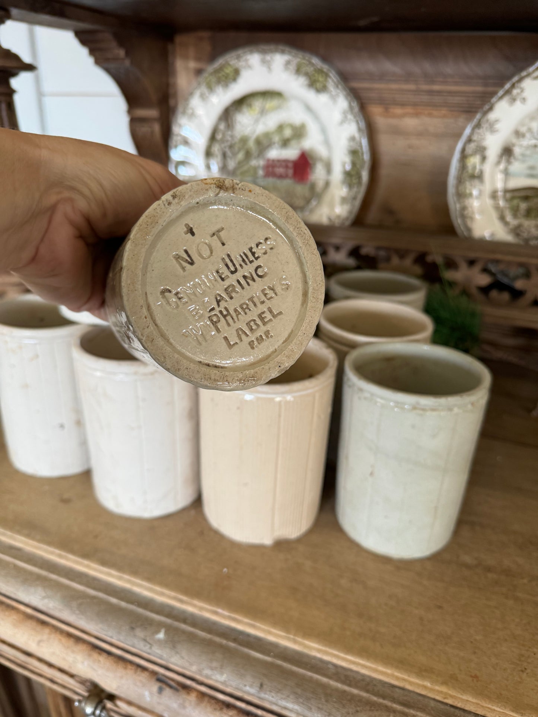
[request] camera to the white ceramic jar at <407, 444> distance pls
Report lengths in cm.
[reply] Depth: 36.5 centimeters.
[request] What's the camera's distance to the stoneware jar at <218, 286> (cm)?
[reply] That's 28.1 centimeters.
[request] In three-dimensional space, how far apart are the stoneware jar at <218, 286> and the white ceramic jar at <407, 444> (cm)?
[reply] I get 14.1 centimeters.
[request] Please report the distance between the lens and point <260, 430>. Report lengths in cm.
[reply] I'd estimate 36.6 centimeters.
